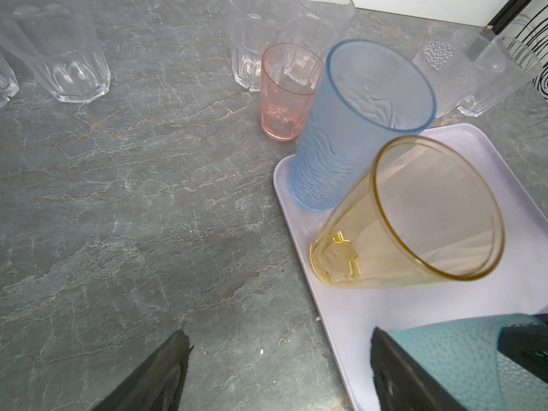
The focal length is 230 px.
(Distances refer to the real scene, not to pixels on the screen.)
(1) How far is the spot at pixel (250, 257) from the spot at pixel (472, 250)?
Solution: About 178 mm.
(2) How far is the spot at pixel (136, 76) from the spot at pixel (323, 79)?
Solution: About 263 mm.
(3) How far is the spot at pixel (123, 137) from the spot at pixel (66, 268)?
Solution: About 136 mm.
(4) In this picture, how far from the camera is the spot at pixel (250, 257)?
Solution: It's roughly 237 mm from the lens.
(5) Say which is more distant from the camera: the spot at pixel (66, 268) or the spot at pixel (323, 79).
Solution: It's the spot at pixel (66, 268).
